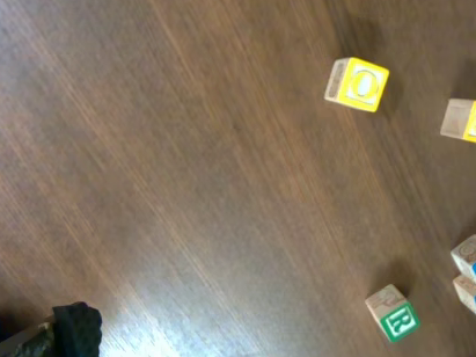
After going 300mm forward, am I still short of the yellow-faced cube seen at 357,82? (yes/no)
No.
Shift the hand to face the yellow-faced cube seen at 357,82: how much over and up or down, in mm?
Right by 50mm; up by 25mm.
